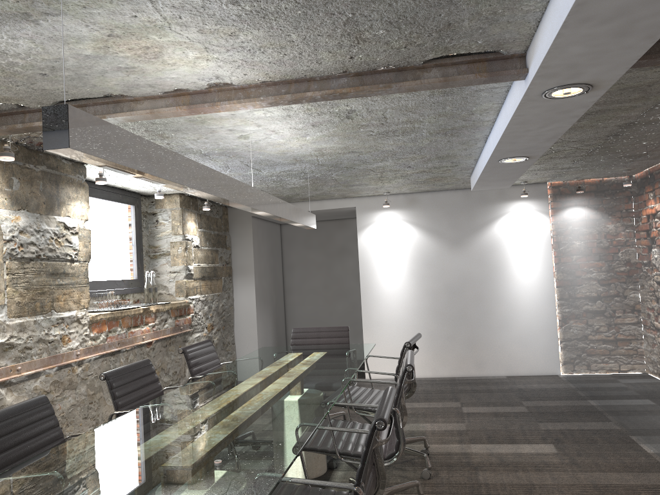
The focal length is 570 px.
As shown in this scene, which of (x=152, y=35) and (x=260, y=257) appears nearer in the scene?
(x=152, y=35)

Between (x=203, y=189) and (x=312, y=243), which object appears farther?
(x=312, y=243)

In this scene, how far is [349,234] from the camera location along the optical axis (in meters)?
8.17

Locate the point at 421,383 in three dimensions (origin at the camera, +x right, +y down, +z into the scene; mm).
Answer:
(1013, 1496, 6301)

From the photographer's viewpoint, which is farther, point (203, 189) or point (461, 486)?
point (461, 486)

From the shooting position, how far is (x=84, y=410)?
395 cm

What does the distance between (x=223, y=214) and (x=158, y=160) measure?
16.4 ft

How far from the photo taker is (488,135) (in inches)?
153

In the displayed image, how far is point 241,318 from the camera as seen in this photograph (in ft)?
22.9

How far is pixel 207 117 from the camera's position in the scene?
3.09 metres

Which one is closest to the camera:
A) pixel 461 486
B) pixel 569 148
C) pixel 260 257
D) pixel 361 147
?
pixel 461 486

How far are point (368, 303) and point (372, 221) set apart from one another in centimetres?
97

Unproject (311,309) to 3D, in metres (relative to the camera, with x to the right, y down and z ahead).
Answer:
(-0.26, 0.89, 8.24)

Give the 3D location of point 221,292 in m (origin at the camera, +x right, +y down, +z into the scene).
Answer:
(-1.26, 0.52, 6.63)

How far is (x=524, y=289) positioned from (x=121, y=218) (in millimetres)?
4343

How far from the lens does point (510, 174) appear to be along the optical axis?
4818mm

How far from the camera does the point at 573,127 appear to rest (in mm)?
3814

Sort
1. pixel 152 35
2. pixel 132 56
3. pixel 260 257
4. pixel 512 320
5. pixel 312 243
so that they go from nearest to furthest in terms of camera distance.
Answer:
1. pixel 152 35
2. pixel 132 56
3. pixel 512 320
4. pixel 260 257
5. pixel 312 243

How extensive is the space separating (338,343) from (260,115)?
6.94 feet

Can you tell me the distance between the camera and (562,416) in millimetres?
4656

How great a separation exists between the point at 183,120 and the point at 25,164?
1.15 m

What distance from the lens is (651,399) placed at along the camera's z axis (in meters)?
3.67

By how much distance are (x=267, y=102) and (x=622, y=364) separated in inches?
129
